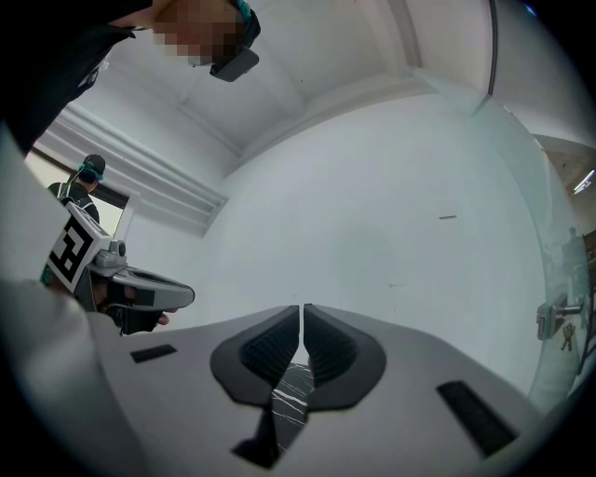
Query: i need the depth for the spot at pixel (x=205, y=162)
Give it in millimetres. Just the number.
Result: 1563
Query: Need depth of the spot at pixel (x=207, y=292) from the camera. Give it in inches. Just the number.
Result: 48.2
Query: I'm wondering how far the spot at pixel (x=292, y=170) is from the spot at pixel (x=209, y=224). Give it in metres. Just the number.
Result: 1.281
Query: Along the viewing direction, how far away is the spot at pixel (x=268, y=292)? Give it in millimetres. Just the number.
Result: 827
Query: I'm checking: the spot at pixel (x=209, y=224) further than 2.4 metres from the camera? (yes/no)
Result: no
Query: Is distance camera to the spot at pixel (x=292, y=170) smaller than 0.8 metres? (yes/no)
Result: no
